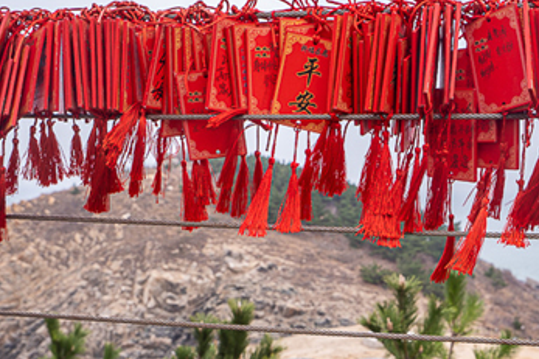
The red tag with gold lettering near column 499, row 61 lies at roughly 59.3 centimetres from the camera.
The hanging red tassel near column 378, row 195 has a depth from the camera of 62.9 centimetres.
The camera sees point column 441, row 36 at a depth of 61.4 centimetres.
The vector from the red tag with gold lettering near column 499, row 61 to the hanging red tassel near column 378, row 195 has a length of 17.0 centimetres.
